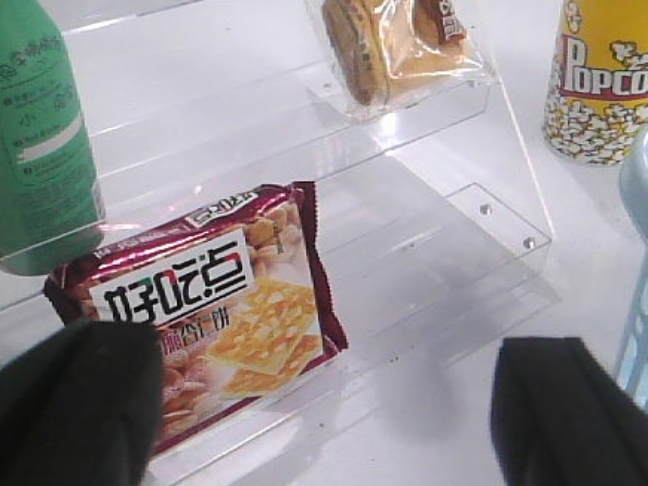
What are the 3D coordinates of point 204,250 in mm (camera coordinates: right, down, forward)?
(-60, 4, 367)

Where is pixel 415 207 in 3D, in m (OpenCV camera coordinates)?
(0.073, -0.029, 0.579)

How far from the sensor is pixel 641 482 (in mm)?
79

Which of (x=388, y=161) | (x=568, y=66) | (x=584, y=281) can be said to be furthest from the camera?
(x=388, y=161)

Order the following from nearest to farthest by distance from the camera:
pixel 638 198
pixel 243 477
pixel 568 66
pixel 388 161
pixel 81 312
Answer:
pixel 638 198
pixel 81 312
pixel 243 477
pixel 568 66
pixel 388 161

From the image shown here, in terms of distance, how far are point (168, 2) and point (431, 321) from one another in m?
0.26

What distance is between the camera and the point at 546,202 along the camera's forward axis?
0.58 meters

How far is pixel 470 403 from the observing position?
44.7 cm

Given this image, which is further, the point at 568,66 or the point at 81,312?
the point at 568,66

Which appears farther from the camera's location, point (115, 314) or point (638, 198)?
point (115, 314)

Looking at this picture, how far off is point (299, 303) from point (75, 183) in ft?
0.45

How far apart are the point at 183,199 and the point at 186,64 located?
0.734 feet

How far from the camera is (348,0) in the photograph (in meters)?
0.43

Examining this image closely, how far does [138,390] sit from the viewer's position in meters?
0.10

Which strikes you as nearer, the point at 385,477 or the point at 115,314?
the point at 115,314

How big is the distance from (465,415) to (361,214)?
0.19 m

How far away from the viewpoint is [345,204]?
0.58m

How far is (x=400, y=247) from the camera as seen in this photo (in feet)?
1.79

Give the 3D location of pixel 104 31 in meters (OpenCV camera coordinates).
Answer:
(-0.236, -0.227, 0.784)

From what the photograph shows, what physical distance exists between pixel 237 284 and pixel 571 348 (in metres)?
0.29

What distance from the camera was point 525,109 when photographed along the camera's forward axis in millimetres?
682

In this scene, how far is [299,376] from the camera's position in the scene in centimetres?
45.4

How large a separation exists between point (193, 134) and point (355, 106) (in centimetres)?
24.9
